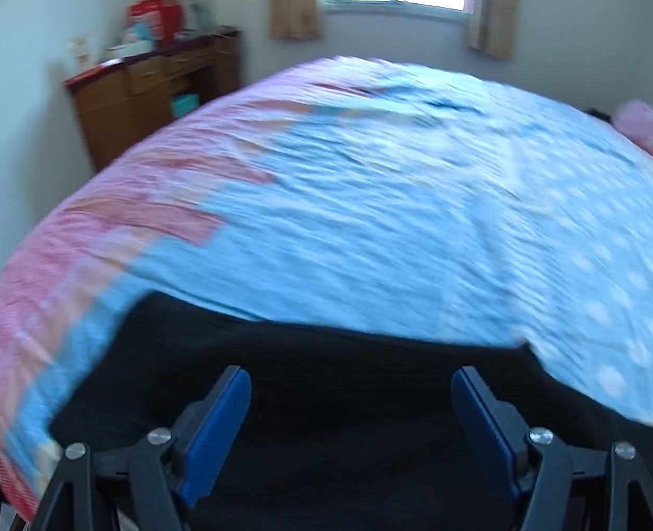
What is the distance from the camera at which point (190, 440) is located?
67 millimetres

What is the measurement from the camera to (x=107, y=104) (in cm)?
131.9

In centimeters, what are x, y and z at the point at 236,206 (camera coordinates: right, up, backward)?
(-9.5, 6.2, -32.6)

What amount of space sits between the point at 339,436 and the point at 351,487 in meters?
0.03

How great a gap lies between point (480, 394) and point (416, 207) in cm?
27.5

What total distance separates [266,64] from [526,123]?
2.16 meters

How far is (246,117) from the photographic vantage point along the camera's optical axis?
1.647 feet

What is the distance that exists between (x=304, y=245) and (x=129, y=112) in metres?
1.69

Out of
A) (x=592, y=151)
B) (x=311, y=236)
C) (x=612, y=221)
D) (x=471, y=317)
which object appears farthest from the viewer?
(x=592, y=151)

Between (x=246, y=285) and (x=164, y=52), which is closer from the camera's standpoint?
(x=246, y=285)

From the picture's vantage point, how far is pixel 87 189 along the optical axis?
37.5 centimetres

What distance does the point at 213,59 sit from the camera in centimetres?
182.7

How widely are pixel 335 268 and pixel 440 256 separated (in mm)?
98

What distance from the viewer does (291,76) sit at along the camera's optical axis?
900 mm

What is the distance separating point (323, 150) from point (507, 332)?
0.34m

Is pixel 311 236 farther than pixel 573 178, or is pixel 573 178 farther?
pixel 573 178

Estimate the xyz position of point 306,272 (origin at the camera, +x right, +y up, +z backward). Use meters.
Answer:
(-0.016, -0.005, -0.256)

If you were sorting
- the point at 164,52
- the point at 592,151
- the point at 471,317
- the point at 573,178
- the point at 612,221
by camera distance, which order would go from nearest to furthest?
the point at 471,317, the point at 612,221, the point at 573,178, the point at 592,151, the point at 164,52

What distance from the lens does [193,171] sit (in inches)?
14.86

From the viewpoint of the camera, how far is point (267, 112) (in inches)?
20.58

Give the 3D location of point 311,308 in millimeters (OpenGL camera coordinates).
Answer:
(-11, -31, -229)

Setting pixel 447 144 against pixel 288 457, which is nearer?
pixel 288 457

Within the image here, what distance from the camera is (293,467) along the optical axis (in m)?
0.14
